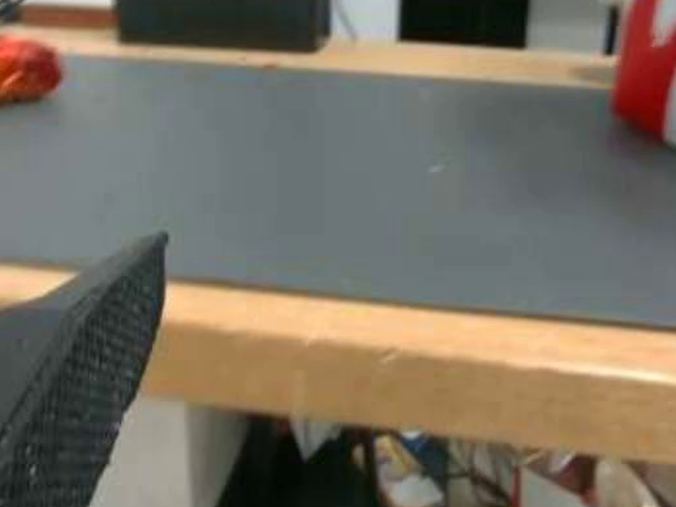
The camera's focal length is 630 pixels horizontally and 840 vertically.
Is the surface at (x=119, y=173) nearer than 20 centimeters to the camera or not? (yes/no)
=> no
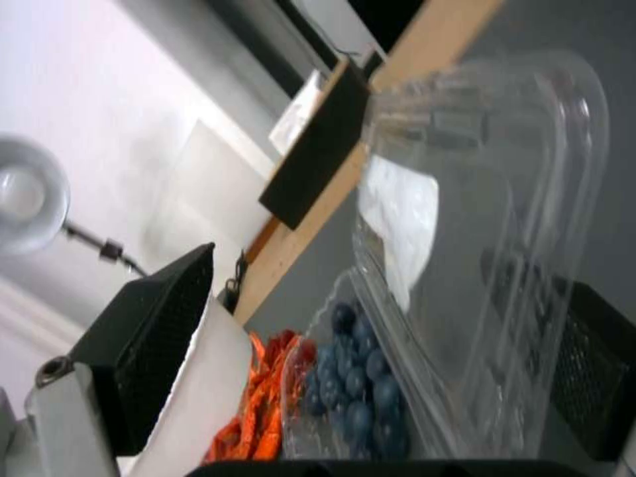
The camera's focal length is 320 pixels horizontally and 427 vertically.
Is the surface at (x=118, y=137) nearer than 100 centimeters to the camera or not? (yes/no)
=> yes
